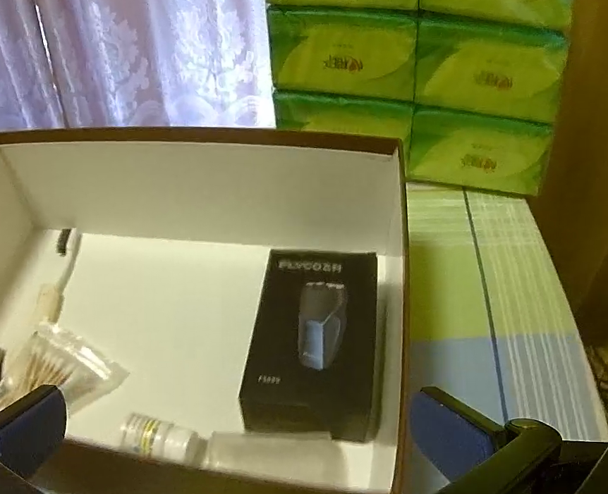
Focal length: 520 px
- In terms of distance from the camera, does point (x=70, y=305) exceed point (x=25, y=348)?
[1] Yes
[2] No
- 1
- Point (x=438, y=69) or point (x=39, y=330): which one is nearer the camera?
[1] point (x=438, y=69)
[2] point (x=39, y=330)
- 2
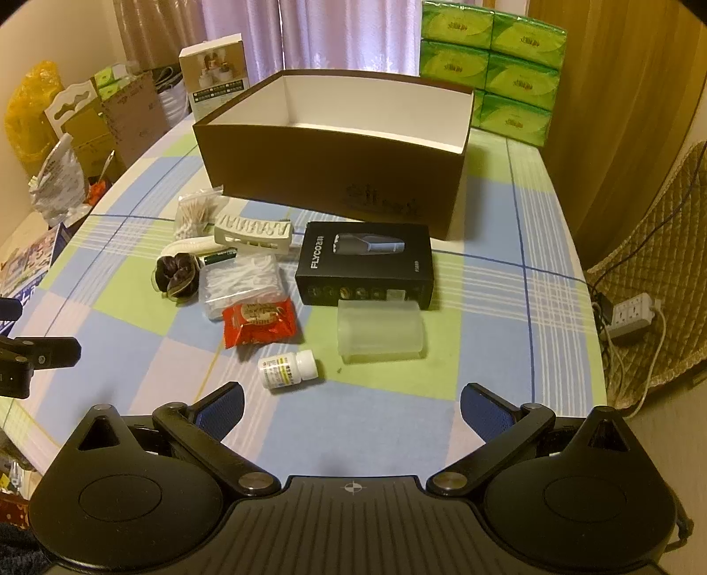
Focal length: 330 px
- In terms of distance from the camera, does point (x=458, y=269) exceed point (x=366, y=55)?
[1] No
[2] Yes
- 1
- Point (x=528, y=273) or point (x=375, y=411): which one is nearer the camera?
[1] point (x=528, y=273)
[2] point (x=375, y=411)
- 2
